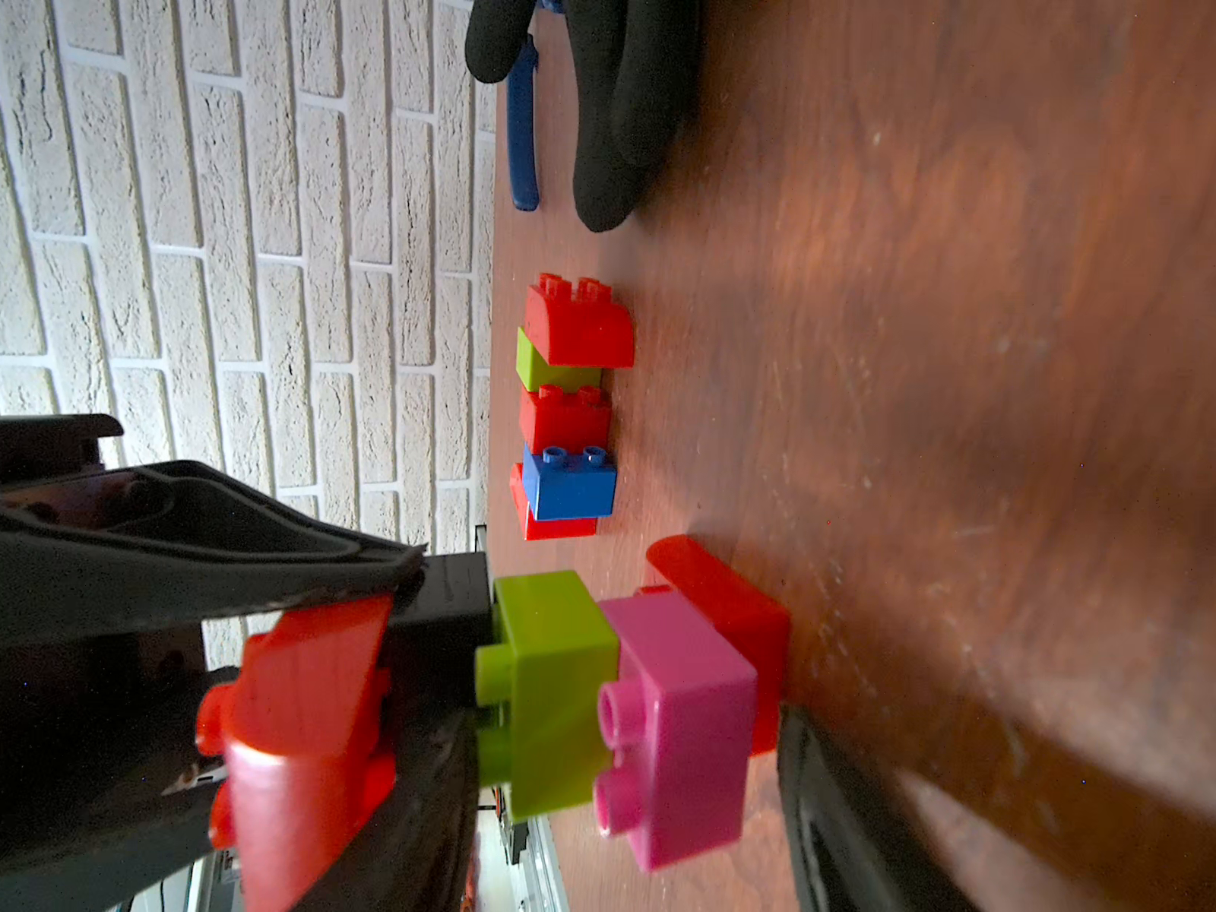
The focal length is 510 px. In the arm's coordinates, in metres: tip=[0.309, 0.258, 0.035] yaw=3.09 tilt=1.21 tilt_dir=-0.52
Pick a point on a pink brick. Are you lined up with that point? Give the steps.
Pink brick: at (679, 726)
Where the gripper would land if it went straight down: (638, 739)
Offset right in the image ≈ 0.014 m
Offset up in the image ≈ 0.009 m
Image right, in the arm's axes = (cos(yaw), sin(yaw)) = (cos(3.09), sin(3.09)) = (-0.999, 0.052)
Image up, in the arm's axes = (-sin(yaw), cos(yaw)) = (-0.052, -0.999)
Move = offset right × image right + offset up × image up = 0.014 × (-0.999, 0.052) + 0.009 × (-0.052, -0.999) = (-0.014, -0.008) m
New position = tip + move = (0.309, 0.258) + (-0.014, -0.008) = (0.295, 0.250) m
Distance to move = √((-0.014)² + (-0.008)²) = 0.016 m
Lined up (within 0.02 m)? 0.016 < 0.02, so yes
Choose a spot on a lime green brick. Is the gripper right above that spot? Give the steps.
Lime green brick: at (555, 695)
Where the gripper would land if it went straight down: (638, 739)
Offset right in the image ≈ -0.003 m
Offset up in the image ≈ 0.009 m
Image right, in the arm's axes = (cos(yaw), sin(yaw)) = (cos(3.09), sin(3.09)) = (-0.999, 0.052)
Image up, in the arm's axes = (-sin(yaw), cos(yaw)) = (-0.052, -0.999)
Move = offset right × image right + offset up × image up = -0.003 × (-0.999, 0.052) + 0.009 × (-0.052, -0.999) = (0.003, -0.009) m
New position = tip + move = (0.309, 0.258) + (0.003, -0.009) = (0.312, 0.249) m
Distance to move = √(0.003² + (-0.009)²) = 0.009 m
Lined up (within 0.02 m)? 0.009 < 0.02, so yes
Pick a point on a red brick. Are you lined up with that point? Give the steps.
Red brick: at (726, 608)
Where the gripper would land if it went straight down: (638, 739)
Offset right in the image ≈ -0.007 m (measured parallel to the ground, though from here the point appears right of the landing spot)
Offset up in the image ≈ 0.019 m
Image right, in the arm's axes = (cos(yaw), sin(yaw)) = (cos(3.09), sin(3.09)) = (-0.999, 0.052)
Image up, in the arm's axes = (-sin(yaw), cos(yaw)) = (-0.052, -0.999)
Move = offset right × image right + offset up × image up = -0.007 × (-0.999, 0.052) + 0.019 × (-0.052, -0.999) = (0.006, -0.019) m
New position = tip + move = (0.309, 0.258) + (0.006, -0.019) = (0.315, 0.239) m
Distance to move = √(0.006² + (-0.019)²) = 0.01992 m
Lined up (within 0.02 m)? 0.01992 < 0.02, so yes
